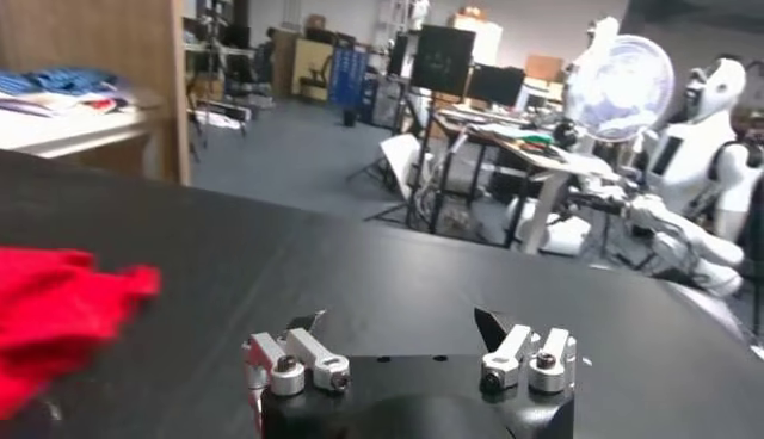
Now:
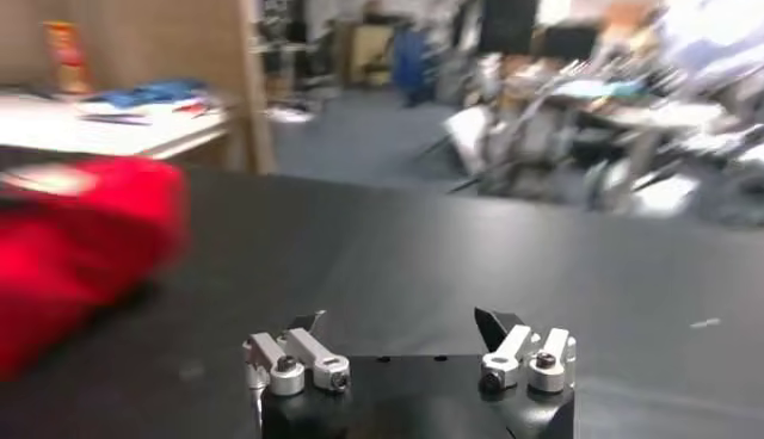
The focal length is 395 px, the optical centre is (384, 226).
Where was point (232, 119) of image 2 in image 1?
[147, 121]
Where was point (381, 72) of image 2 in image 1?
[318, 87]
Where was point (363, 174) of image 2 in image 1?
[291, 189]
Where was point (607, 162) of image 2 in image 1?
[519, 200]
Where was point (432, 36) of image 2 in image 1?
[373, 59]
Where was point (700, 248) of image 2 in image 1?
[594, 289]
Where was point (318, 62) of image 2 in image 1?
[254, 69]
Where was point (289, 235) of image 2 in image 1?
[203, 255]
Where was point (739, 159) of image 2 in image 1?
[629, 207]
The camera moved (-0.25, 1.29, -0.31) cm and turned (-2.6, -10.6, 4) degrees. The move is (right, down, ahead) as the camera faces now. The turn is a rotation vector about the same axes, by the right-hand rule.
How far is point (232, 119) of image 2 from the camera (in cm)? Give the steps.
Same point in image 1: (147, 121)
Lens distortion: small
With the camera's turn undone = (147, 121) rotated by (2.6, 10.6, -4) degrees = (229, 125)
Disparity in y = 125 - 119 = 6 px, too small to triangulate
Depth ~ 114.9 cm
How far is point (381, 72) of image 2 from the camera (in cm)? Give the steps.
Same point in image 1: (318, 87)
Lens distortion: small
With the camera's turn undone = (318, 87) rotated by (2.6, 10.6, -4) degrees = (381, 71)
Disparity in y = 71 - 72 = -1 px, too small to triangulate
Depth ~ 718.7 cm
